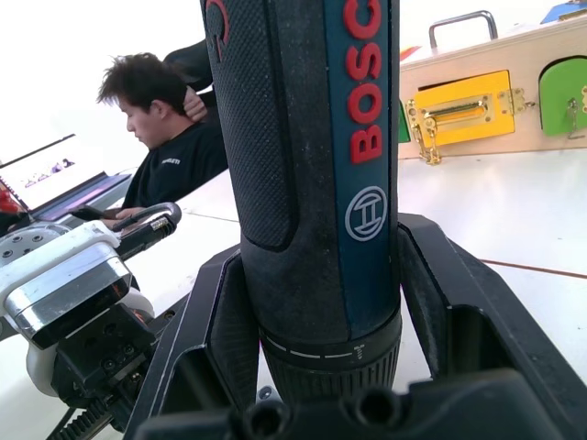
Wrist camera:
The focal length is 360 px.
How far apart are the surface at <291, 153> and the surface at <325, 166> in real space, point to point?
6 millimetres
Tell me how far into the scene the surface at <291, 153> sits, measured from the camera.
62 millimetres
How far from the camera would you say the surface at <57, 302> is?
131 millimetres
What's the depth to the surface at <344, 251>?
68 millimetres
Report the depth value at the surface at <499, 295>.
61 millimetres
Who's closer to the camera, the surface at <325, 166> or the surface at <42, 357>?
the surface at <325, 166>
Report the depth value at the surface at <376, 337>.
81 millimetres
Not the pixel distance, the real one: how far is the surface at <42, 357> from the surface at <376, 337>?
168 millimetres
